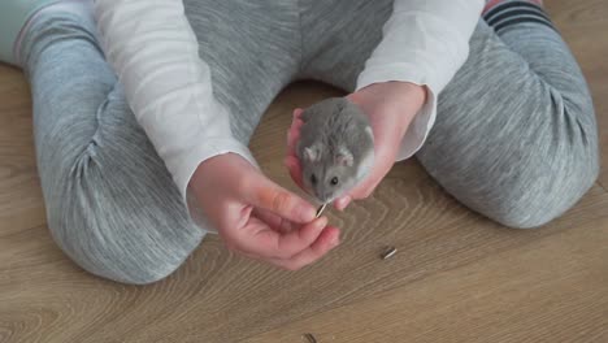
The width across the gray hamster at (x=334, y=148) works out to 0.054 m.
The depth at the gray hamster at (x=334, y=148) is 0.825 m.
